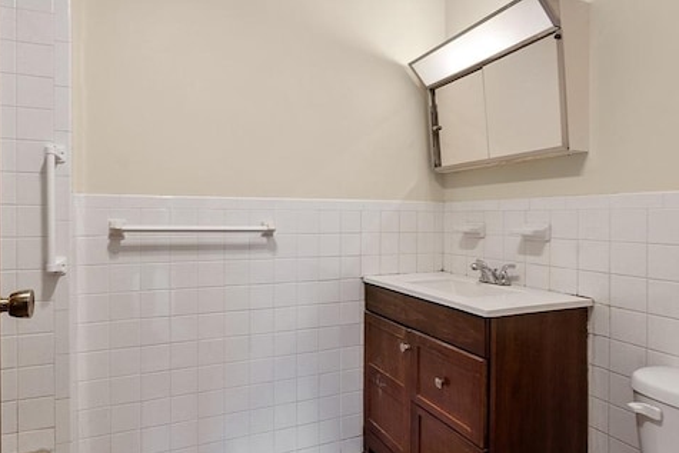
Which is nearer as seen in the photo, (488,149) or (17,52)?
(17,52)

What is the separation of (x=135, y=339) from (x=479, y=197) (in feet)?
5.50

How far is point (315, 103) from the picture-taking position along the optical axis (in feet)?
6.62

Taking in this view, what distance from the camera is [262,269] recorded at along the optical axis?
6.28 ft

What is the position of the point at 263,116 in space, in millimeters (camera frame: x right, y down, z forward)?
(-346, -500, 1907)

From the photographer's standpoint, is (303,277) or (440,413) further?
(303,277)

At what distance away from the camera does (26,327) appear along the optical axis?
57.5 inches

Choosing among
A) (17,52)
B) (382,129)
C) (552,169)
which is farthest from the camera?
(382,129)

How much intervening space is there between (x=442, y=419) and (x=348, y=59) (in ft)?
5.35

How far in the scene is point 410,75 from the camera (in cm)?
225

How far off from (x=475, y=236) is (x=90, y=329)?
174cm

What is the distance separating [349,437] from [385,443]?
0.23 metres

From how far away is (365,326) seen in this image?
213 cm

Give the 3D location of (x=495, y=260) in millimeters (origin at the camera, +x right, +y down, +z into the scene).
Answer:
(712, 155, 2030)

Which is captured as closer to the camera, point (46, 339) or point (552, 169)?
point (46, 339)

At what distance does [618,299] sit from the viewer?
155 centimetres

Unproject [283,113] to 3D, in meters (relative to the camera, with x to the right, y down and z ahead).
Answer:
(-0.26, -0.52, 1.95)

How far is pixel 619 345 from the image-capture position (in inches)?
60.7

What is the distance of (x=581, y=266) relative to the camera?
1669 millimetres

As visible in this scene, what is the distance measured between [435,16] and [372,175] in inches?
37.3

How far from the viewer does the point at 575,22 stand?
5.28 ft

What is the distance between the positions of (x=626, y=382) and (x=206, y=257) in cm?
160

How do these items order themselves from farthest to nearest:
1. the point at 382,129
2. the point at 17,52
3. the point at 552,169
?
1. the point at 382,129
2. the point at 552,169
3. the point at 17,52
